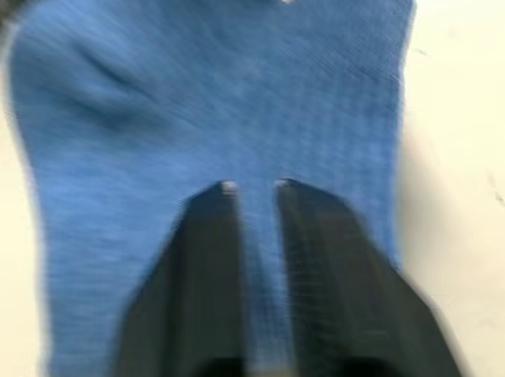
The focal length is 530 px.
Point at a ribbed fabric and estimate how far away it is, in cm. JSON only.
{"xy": [167, 77], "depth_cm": 14.5}
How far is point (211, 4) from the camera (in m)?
0.15
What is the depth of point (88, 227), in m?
0.14
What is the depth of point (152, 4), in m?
0.14
